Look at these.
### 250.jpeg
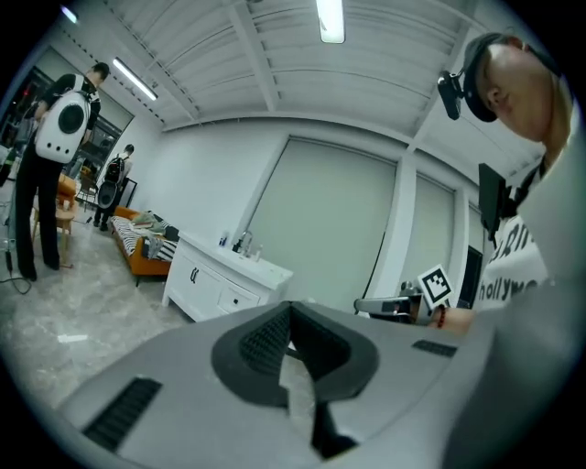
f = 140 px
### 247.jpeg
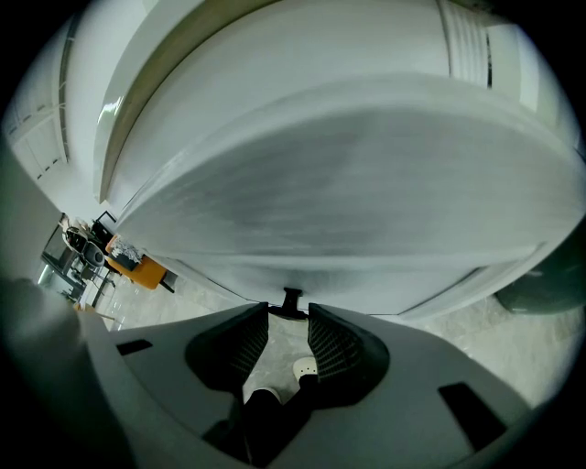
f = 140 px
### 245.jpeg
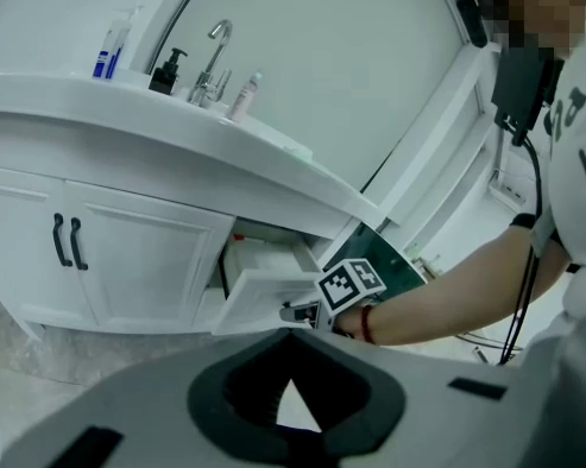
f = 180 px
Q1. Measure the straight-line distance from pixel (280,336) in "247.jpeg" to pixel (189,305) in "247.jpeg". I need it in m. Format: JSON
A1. {"answer_m": 0.68}

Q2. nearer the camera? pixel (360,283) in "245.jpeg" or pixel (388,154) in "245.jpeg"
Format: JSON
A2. {"answer": "pixel (360,283) in \"245.jpeg\""}

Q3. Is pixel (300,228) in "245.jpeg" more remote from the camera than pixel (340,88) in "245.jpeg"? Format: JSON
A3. {"answer": false}

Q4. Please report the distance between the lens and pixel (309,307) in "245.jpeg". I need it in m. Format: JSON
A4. {"answer_m": 0.29}

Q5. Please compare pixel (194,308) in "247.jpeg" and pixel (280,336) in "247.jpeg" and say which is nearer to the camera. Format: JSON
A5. {"answer": "pixel (280,336) in \"247.jpeg\""}

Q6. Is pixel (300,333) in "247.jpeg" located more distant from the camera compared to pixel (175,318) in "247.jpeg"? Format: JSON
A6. {"answer": false}

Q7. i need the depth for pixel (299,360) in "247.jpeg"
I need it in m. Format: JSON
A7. {"answer_m": 0.43}

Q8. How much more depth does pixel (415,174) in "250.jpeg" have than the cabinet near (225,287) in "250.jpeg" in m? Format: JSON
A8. {"answer_m": 0.35}

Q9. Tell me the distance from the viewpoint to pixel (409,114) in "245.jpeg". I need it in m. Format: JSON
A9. {"answer_m": 1.11}

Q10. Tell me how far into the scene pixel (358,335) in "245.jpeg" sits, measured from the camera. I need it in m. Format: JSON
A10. {"answer_m": 0.24}

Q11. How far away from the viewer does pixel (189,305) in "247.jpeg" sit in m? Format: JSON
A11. {"answer_m": 0.75}

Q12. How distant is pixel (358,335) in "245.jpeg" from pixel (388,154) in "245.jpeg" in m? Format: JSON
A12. {"answer_m": 1.49}

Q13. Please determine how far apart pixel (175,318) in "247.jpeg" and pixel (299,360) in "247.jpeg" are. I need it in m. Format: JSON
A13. {"answer_m": 0.88}

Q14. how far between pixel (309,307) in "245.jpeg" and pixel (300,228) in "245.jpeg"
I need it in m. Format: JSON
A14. {"answer_m": 0.19}

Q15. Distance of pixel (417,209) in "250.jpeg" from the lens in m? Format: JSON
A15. {"answer_m": 1.34}

